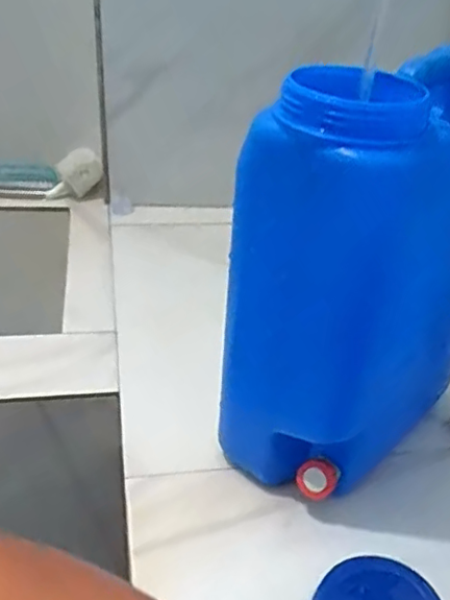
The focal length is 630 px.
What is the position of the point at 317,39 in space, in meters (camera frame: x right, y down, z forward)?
(0.184, -0.514, 1.287)

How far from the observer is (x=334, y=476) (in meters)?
0.63

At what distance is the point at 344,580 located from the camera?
579 millimetres

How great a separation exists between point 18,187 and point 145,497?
0.77m

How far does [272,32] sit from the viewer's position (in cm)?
123.3

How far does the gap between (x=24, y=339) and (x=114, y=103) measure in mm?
507

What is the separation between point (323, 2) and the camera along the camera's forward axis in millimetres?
1257

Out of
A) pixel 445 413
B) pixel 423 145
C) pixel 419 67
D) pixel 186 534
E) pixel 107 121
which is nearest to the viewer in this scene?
pixel 423 145

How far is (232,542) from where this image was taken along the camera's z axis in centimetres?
61.6

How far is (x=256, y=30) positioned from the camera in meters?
1.22

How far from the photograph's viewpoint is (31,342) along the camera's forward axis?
87.6 centimetres

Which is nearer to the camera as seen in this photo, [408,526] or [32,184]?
[408,526]

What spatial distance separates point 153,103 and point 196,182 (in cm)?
19.3

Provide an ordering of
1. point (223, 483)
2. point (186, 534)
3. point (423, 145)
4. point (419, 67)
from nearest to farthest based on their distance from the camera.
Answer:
point (423, 145) → point (419, 67) → point (186, 534) → point (223, 483)

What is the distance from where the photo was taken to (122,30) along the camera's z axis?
3.559 ft

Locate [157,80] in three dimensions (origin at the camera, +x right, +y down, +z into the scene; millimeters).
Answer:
(-121, -394, 1182)

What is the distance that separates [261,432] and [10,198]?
81.4 cm

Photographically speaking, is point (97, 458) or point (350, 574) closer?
point (350, 574)

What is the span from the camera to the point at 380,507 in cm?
67.2

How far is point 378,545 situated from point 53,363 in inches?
18.57

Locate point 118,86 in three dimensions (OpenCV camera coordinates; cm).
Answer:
(-18.8, -37.5, 115.5)

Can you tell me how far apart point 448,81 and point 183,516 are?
50.1 cm

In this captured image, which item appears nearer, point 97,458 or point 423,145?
point 423,145
